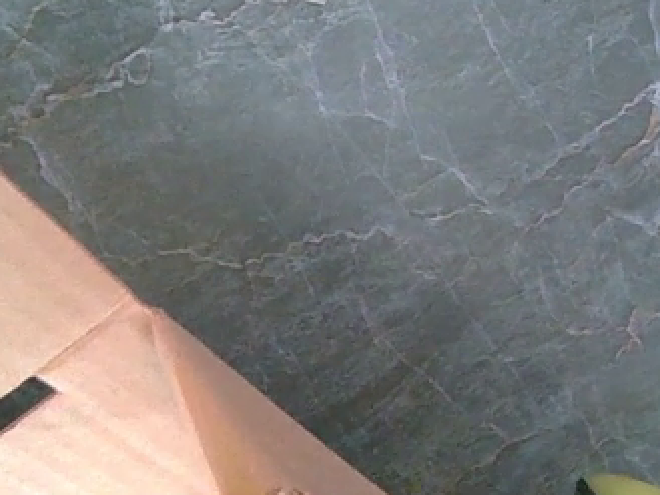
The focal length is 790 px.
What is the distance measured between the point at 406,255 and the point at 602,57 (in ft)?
0.215

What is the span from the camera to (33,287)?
10.4 cm

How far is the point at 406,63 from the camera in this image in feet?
0.543

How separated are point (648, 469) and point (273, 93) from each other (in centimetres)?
14.5

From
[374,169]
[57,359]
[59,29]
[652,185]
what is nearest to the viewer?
[57,359]

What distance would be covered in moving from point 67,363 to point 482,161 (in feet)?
0.333

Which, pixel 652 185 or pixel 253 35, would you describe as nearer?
pixel 253 35

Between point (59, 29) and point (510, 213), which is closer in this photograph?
point (59, 29)

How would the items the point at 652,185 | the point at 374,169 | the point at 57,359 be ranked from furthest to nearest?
the point at 652,185, the point at 374,169, the point at 57,359

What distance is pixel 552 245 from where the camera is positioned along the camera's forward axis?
0.186 metres

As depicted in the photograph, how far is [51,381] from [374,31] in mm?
93

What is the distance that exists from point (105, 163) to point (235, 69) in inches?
1.22

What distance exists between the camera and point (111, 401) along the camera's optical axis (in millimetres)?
117

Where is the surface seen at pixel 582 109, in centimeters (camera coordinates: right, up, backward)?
(5.9, 3.2, -18.0)

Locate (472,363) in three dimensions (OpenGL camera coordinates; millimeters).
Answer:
(34, -28, -187)

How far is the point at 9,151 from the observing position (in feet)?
0.489

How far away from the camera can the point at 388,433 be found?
7.30 inches

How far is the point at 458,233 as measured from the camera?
0.178m

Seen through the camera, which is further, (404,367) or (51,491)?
(404,367)

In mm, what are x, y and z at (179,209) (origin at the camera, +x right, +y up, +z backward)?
(-30, 8, -160)

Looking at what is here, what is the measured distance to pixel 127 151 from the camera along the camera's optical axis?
0.155 metres

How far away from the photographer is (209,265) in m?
0.164
